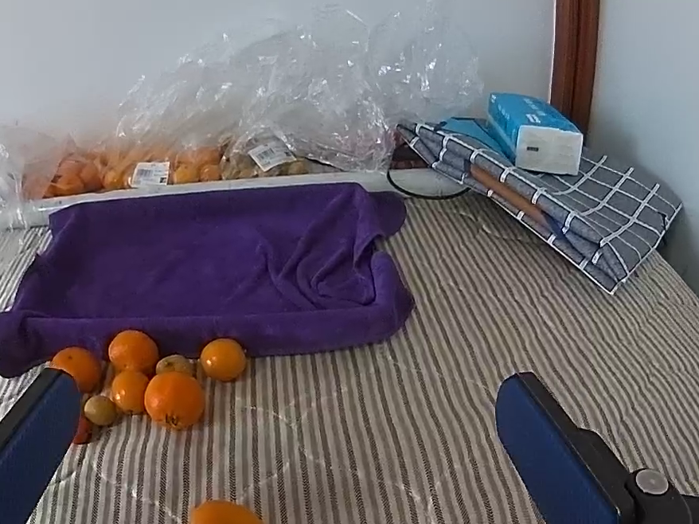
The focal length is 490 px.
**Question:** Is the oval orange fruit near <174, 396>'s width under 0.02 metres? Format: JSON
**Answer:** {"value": false}

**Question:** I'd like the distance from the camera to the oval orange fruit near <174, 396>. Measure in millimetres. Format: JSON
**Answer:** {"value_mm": 316}

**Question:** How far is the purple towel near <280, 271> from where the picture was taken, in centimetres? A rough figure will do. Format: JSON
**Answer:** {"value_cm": 46}

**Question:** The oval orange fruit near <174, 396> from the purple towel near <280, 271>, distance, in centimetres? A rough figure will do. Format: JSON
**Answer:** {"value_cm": 18}

